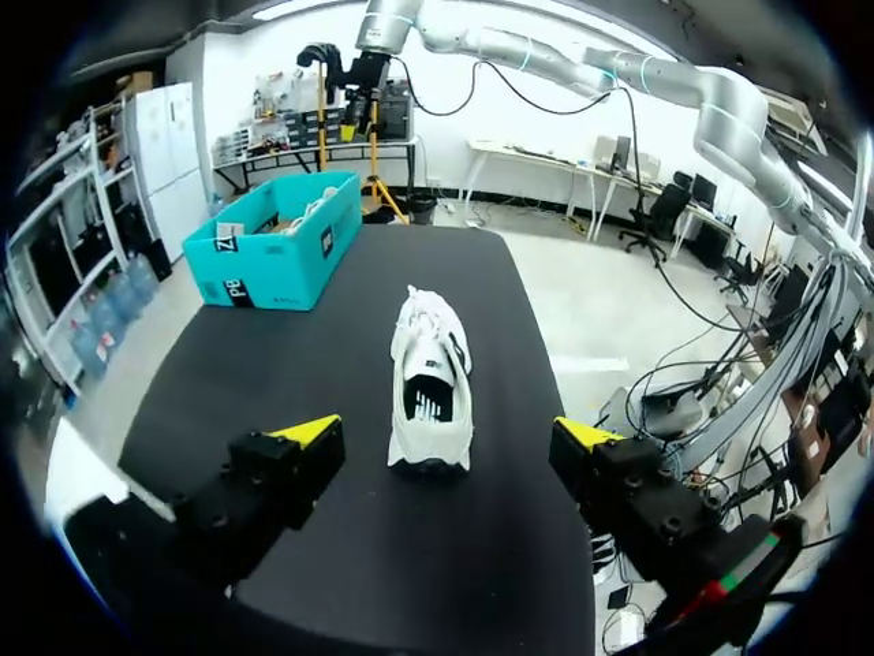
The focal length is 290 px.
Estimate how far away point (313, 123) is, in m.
2.03
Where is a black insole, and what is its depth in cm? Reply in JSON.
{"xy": [424, 388], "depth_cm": 31.8}
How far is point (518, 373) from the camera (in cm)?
41.9
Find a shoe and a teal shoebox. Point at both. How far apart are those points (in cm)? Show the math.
Shoe: at (447, 365), depth ≈ 32.5 cm
Teal shoebox: at (275, 269), depth ≈ 41.7 cm
Gap in the image plane ≈ 31.7 cm
Depth gap = 41.7 − 32.5 = 9.2 cm
Total distance = √(gap in the image plane² + depth gap²) = √(31.7² + 9.2²) = 33.0 cm
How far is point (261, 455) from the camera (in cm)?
6.0
